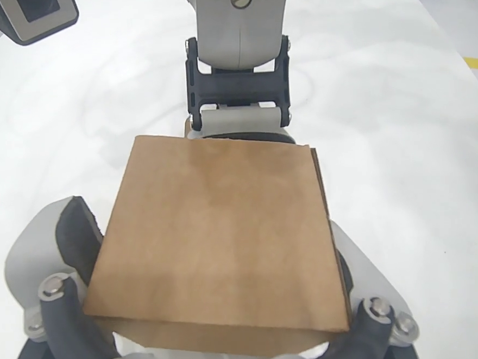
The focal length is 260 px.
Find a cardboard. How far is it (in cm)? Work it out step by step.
Pixel: (218, 254)
Endpoints: (104, 237), (336, 254)
Size in pixels = sqrt((336 - 104)^2 + (254 - 237)^2) = 233 px
Real size ≈ 8.3 cm
Depth = focal length * real size / size in pixels = 260 * 8.3 / 233 = 9.3 cm
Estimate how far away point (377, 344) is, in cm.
7.0
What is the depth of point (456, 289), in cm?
16.1
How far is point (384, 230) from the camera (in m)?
0.183
